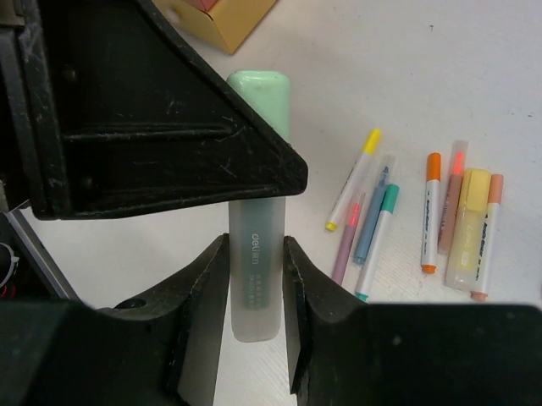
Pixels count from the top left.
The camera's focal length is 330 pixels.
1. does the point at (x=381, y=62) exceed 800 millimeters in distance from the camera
no
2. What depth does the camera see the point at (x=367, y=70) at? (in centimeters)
About 39.5 centimeters.
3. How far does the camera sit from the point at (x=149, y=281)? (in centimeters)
The camera is 38.9 centimeters from the point at (x=149, y=281).
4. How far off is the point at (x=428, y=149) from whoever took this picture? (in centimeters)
34.9 centimeters, roughly.
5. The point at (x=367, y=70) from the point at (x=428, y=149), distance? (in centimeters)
About 12.3 centimeters apart.
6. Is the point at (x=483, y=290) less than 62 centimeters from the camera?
yes
